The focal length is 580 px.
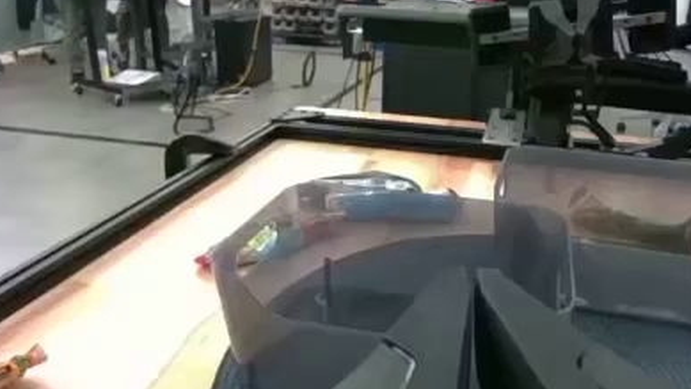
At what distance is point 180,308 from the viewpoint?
0.492 m

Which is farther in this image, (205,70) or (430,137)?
(205,70)

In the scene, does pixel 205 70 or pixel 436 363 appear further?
pixel 205 70

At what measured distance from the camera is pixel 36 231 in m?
2.284

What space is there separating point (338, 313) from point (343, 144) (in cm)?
44.9

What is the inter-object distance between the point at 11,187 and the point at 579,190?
266.3 cm

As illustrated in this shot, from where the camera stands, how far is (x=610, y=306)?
47.4cm

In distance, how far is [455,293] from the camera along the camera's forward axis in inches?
3.60

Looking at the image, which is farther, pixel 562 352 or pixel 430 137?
pixel 430 137

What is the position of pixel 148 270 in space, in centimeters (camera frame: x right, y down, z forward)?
(-17.5, 6.9, 54.4)

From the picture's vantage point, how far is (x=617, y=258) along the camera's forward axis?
1.474 ft

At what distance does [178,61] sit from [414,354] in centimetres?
433.2

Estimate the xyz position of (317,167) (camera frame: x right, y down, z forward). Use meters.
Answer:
(-0.034, -0.035, 0.767)

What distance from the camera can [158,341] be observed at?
453 millimetres

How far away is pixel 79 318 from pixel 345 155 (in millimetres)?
419

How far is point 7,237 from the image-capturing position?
7.444 ft

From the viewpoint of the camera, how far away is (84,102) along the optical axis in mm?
3774

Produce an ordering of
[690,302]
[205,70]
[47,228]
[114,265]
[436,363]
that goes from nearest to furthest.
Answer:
[436,363] → [690,302] → [114,265] → [47,228] → [205,70]

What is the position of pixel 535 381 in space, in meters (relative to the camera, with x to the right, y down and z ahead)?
(0.022, 0.022, 0.065)

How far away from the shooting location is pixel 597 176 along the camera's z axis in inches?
21.83

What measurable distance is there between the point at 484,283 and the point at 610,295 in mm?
431

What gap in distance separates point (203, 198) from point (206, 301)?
20.5 cm

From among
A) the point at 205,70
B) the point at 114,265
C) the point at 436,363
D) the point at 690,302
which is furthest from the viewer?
the point at 205,70
